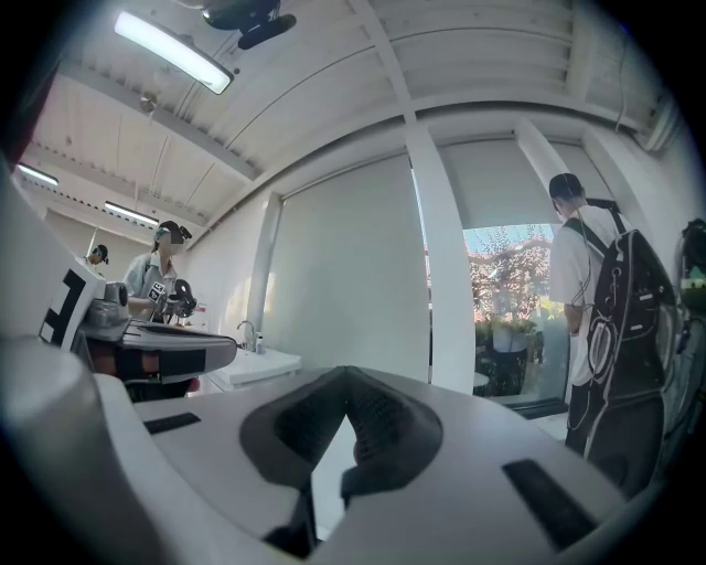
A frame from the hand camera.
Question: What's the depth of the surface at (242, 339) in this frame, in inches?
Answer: 55.3 inches.

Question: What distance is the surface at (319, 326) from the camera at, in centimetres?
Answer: That's 121.6 centimetres.

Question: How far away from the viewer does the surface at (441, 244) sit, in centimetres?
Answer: Its depth is about 80.7 centimetres.

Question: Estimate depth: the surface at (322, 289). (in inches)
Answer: About 49.9 inches from the camera.

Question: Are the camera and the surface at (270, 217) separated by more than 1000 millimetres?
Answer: Yes

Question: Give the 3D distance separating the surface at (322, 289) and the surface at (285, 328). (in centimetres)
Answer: Around 51.1 centimetres.

